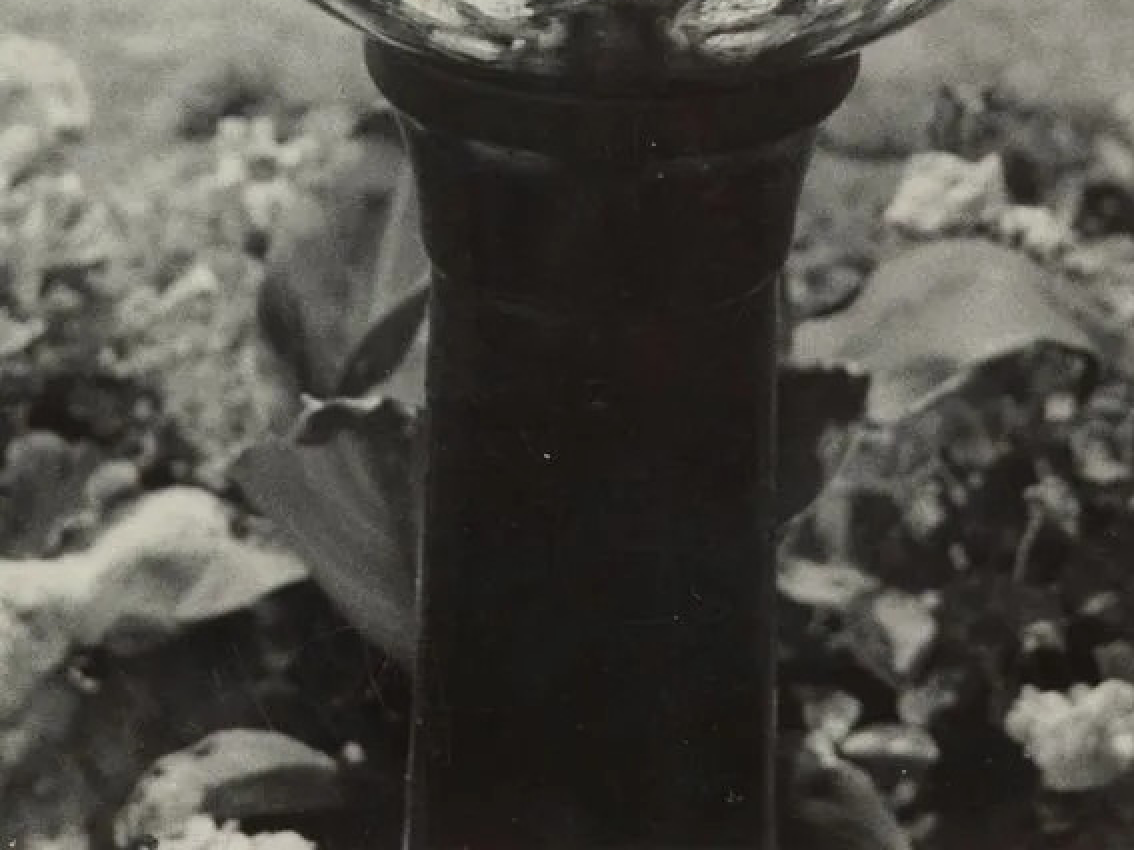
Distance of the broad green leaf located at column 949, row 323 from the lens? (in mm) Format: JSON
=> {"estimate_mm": 1534}
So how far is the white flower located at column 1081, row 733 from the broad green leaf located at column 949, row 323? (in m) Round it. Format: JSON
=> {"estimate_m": 0.15}
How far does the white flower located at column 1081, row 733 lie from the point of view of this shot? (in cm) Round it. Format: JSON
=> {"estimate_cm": 149}
